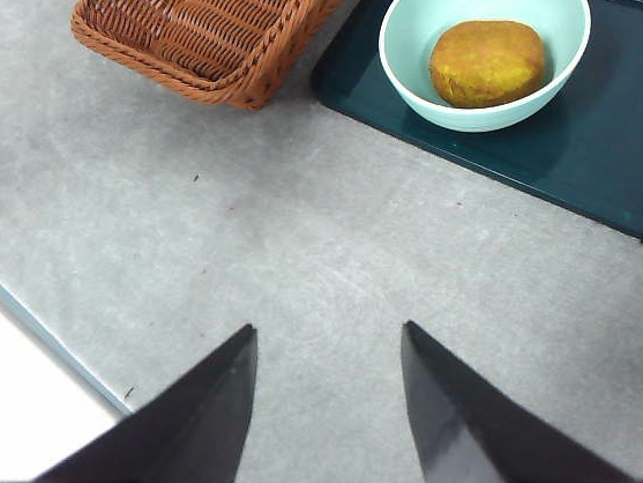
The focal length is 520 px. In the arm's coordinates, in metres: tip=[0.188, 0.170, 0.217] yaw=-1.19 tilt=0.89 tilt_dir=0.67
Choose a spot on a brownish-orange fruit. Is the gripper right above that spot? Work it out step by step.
Brownish-orange fruit: pixel (486, 61)
Going straight down, the gripper lands at: (440, 423)
Offset right in the image ≈ 0.052 m
Offset up in the image ≈ 0.196 m
Image right, in the arm's axes = (cos(yaw), sin(yaw)) = (cos(-1.19), sin(-1.19)) = (0.372, -0.928)
Image up, in the arm's axes = (-sin(yaw), cos(yaw)) = (0.928, 0.372)
Move = offset right * image right + offset up * image up = 0.052 * (0.372, -0.928) + 0.196 * (0.928, 0.372) = (0.201, 0.025) m
Target = tip + move = (0.188, 0.170) + (0.201, 0.025) = (0.389, 0.195) m
Distance to move = sqrt(0.201^2 + 0.025^2) = 0.203 m
Lined up (within 0.02 m)? 0.203 >= 0.02, so no
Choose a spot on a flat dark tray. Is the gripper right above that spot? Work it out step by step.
Flat dark tray: pixel (617, 158)
Going straight down, the gripper lands at: (440, 423)
Offset right in the image ≈ 0.119 m
Offset up in the image ≈ 0.145 m
Image right, in the arm's axes = (cos(yaw), sin(yaw)) = (cos(-1.19), sin(-1.19)) = (0.372, -0.928)
Image up, in the arm's axes = (-sin(yaw), cos(yaw)) = (0.928, 0.372)
Move = offset right * image right + offset up * image up = 0.119 * (0.372, -0.928) + 0.145 * (0.928, 0.372) = (0.179, -0.056) m
Target = tip + move = (0.188, 0.170) + (0.179, -0.056) = (0.367, 0.114) m
Distance to move = sqrt(0.179^2 + (-0.056)^2) = 0.188 m
Lined up (within 0.02 m)? 0.188 >= 0.02, so no
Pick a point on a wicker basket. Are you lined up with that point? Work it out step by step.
Wicker basket: pixel (214, 21)
Going straight down, the gripper lands at: (440, 423)
Offset right in the image ≈ -0.159 m
Offset up in the image ≈ 0.323 m
Image right, in the arm's axes = (cos(yaw), sin(yaw)) = (cos(-1.19), sin(-1.19)) = (0.372, -0.928)
Image up, in the arm's axes = (-sin(yaw), cos(yaw)) = (0.928, 0.372)
Move = offset right * image right + offset up * image up = -0.159 * (0.372, -0.928) + 0.323 * (0.928, 0.372) = (0.241, 0.268) m
Target = tip + move = (0.188, 0.170) + (0.241, 0.268) = (0.429, 0.438) m
Distance to move = sqrt(0.241^2 + 0.268^2) = 0.360 m
Lined up (within 0.02 m)? 0.360 >= 0.02, so no
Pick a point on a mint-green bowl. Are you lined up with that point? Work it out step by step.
Mint-green bowl: pixel (411, 66)
Going straight down, the gripper lands at: (440, 423)
Offset right in the image ≈ 0.006 m, ignoring height (the point only appears left of the landing spot because of the viewpoint)
Offset up in the image ≈ 0.217 m
Image right, in the arm's axes = (cos(yaw), sin(yaw)) = (cos(-1.19), sin(-1.19)) = (0.372, -0.928)
Image up, in the arm's axes = (-sin(yaw), cos(yaw)) = (0.928, 0.372)
Move = offset right * image right + offset up * image up = 0.006 * (0.372, -0.928) + 0.217 * (0.928, 0.372) = (0.204, 0.075) m
Target = tip + move = (0.188, 0.170) + (0.204, 0.075) = (0.392, 0.245) m
Distance to move = sqrt(0.204^2 + 0.075^2) = 0.217 m
Lined up (within 0.02 m)? 0.217 >= 0.02, so no
